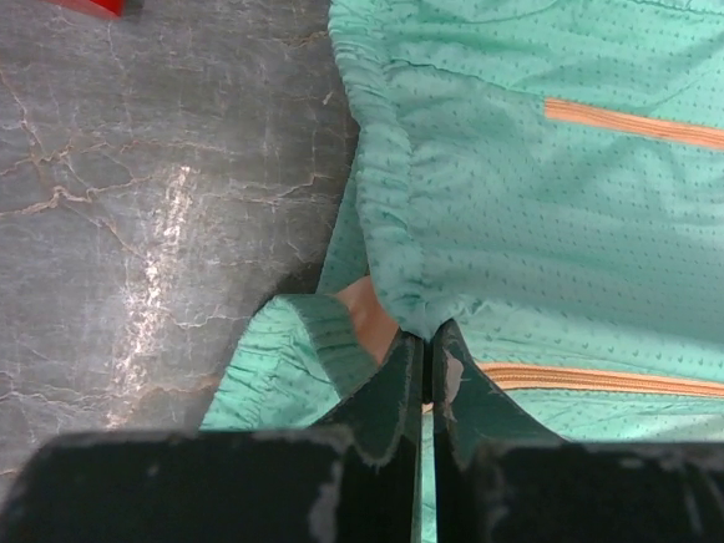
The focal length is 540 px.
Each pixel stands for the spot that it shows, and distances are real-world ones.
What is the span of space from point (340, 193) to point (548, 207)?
105 millimetres

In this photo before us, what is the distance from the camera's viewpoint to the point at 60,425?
26.1 cm

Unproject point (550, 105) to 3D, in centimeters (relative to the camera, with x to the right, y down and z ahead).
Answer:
(9.4, -8.4, 25.9)

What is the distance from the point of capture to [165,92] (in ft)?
0.796

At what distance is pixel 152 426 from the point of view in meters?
0.268

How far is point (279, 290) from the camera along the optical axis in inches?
10.46

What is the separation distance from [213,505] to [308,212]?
0.761 feet

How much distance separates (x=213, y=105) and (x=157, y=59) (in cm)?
2.8

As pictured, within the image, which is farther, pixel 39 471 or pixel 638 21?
pixel 638 21

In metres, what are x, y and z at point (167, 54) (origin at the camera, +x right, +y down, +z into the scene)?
(-0.081, -0.092, 0.240)

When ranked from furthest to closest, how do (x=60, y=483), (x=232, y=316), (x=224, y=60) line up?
(x=232, y=316)
(x=224, y=60)
(x=60, y=483)

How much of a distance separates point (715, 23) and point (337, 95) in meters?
0.204

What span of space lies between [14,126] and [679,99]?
1.029 feet

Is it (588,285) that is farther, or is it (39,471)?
(588,285)

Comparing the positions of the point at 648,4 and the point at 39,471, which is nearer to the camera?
the point at 39,471

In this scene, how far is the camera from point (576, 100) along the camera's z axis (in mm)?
261

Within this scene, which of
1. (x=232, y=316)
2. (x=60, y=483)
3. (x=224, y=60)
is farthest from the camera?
(x=232, y=316)

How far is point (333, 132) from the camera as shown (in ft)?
0.838

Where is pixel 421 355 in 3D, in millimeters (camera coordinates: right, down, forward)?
(13, 19, 119)

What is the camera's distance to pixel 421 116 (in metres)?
0.248

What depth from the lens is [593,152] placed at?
265mm

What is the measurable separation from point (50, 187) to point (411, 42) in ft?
0.546

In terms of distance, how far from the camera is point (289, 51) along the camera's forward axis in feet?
0.808
